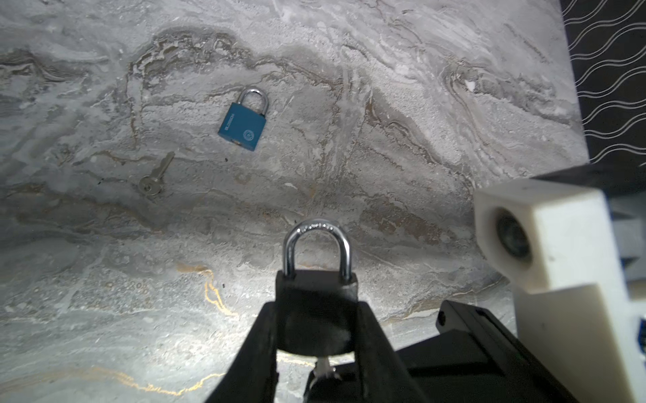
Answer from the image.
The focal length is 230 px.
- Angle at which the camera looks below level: 70 deg
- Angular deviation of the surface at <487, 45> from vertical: 90 deg
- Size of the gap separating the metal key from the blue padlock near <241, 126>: 4.4 centimeters
